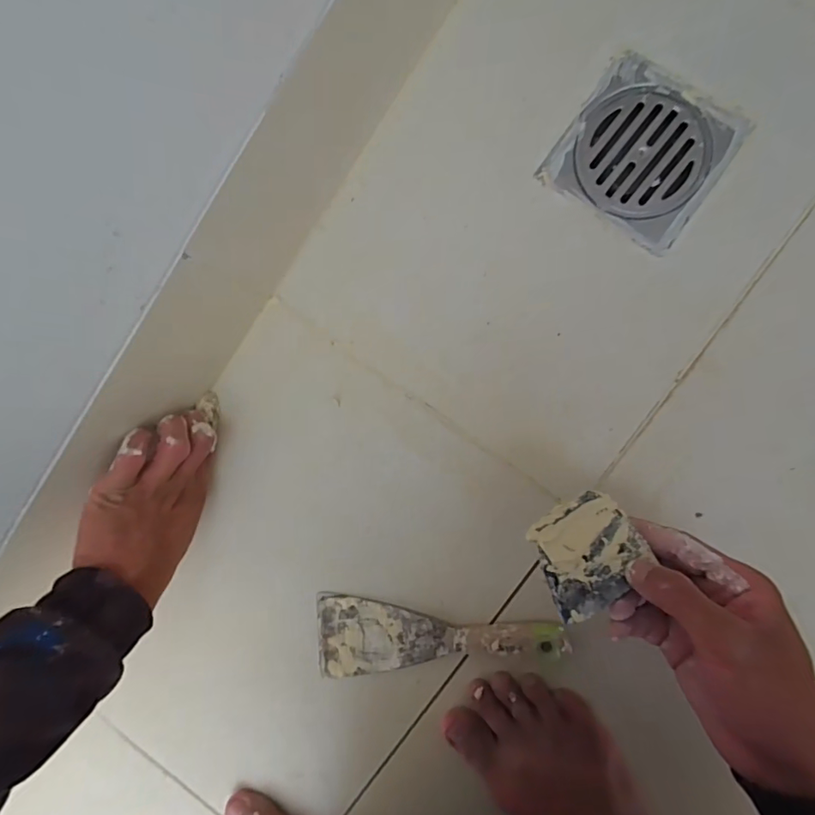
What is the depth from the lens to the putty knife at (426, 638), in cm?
40.5
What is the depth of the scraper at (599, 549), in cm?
30.6
